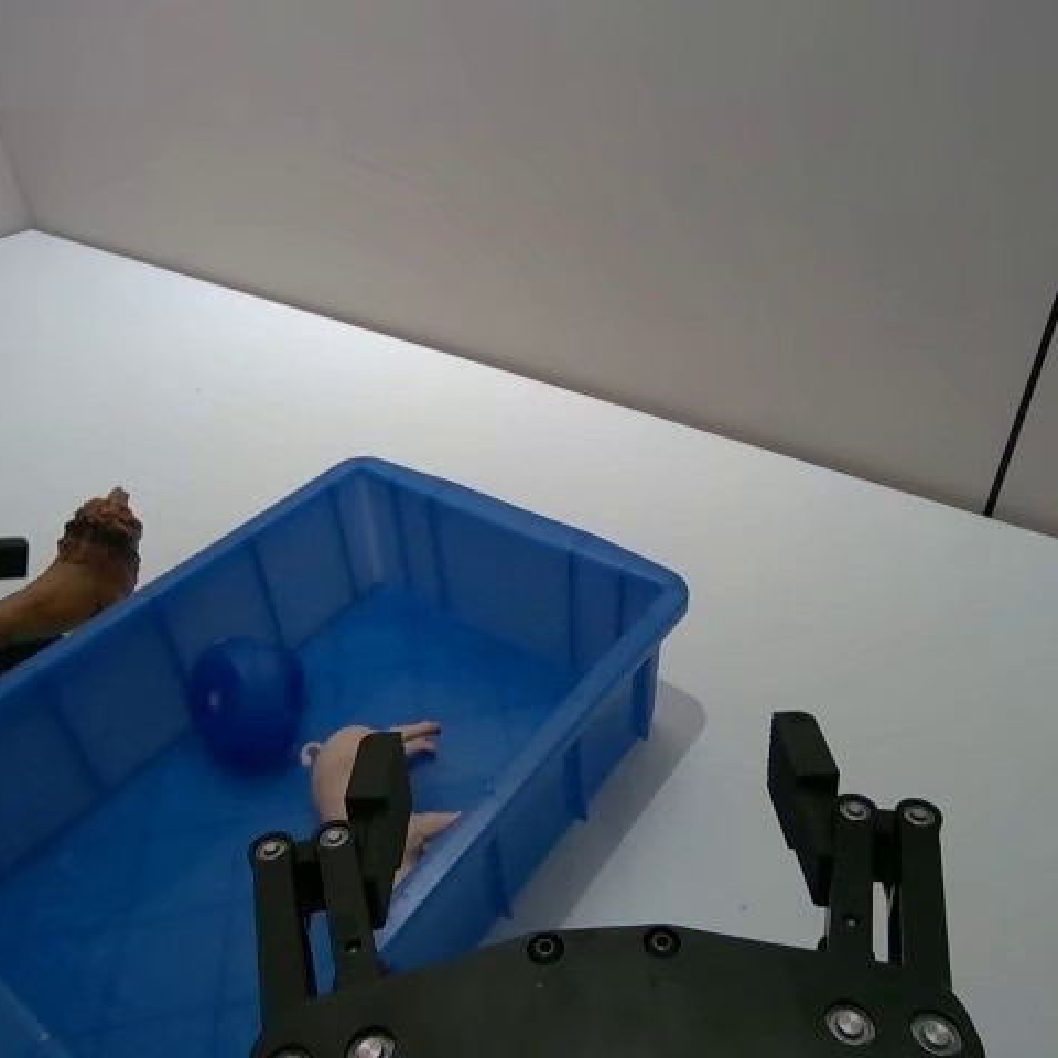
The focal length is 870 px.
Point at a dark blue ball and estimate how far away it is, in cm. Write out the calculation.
Location: (245, 688)
Opposite edges: (247, 640), (247, 770)
Size in the image = 770 - 640 = 130 px
Actual size ≈ 5.1 cm
Distance = focal length × actual size / size in the image = 870 × 5.1 / 130 = 34.1 cm
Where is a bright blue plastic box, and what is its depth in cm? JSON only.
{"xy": [60, 882], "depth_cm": 30.9}
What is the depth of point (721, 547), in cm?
46.4
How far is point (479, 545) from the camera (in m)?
0.38
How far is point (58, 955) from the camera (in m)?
0.29
